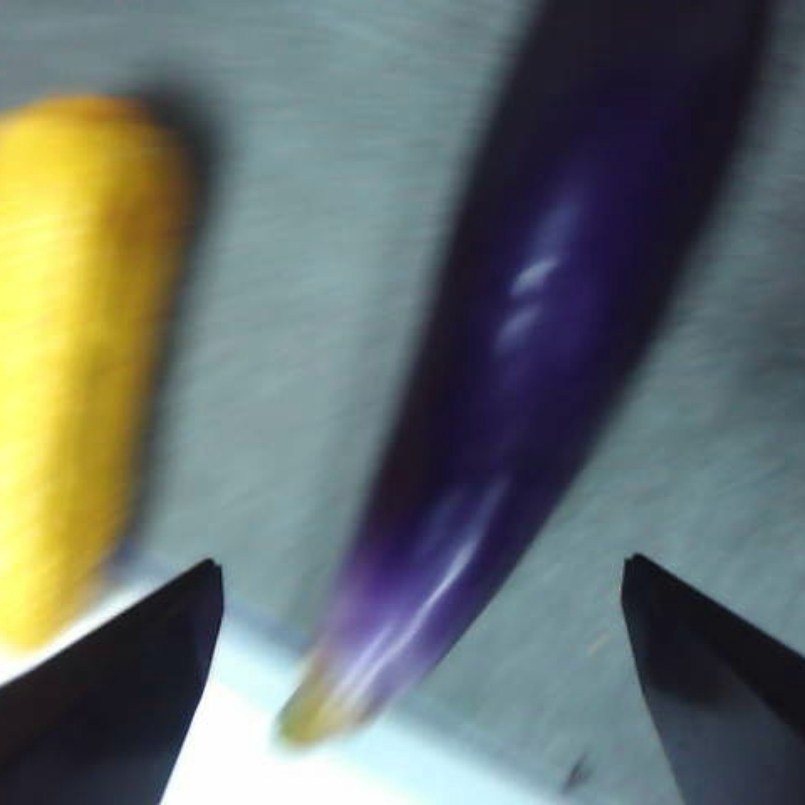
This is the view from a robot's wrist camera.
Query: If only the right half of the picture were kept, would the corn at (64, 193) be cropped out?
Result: Yes.
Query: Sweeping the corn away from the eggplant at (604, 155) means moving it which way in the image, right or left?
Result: Left.
